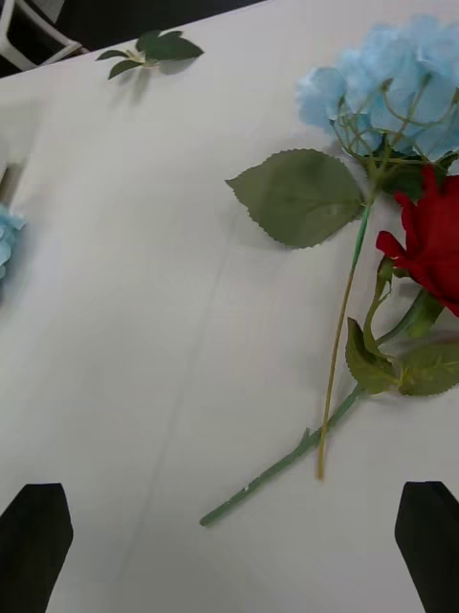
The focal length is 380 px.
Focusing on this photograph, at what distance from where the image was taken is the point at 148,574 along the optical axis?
315 mm

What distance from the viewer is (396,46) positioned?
234 millimetres

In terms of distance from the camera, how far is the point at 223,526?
29.3cm

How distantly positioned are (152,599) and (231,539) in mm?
92

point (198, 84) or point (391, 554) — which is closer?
point (391, 554)

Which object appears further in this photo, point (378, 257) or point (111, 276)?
point (111, 276)

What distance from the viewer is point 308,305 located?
303 millimetres

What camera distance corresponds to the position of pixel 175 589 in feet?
0.982

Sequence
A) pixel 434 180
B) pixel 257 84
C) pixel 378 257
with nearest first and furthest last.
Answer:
pixel 434 180
pixel 378 257
pixel 257 84

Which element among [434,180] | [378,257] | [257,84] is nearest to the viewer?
[434,180]

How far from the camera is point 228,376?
323mm

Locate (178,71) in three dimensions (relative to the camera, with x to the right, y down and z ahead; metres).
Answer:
(-0.058, -0.295, 0.465)

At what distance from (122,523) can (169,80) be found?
49.9 cm

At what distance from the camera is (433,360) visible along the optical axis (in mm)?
246

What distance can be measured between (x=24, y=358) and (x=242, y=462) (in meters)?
0.326

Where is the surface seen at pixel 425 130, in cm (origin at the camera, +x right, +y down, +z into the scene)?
(12.9, -11.4, 24.0)

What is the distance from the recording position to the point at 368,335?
250 mm

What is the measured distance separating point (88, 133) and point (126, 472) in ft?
1.488

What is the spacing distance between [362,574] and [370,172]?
10.95 inches

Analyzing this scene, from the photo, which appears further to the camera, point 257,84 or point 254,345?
point 257,84

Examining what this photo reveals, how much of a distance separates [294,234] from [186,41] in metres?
0.327

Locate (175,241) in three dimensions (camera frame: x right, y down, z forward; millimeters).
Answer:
(-52, -69, 394)

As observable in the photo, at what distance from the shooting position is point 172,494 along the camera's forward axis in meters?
0.322
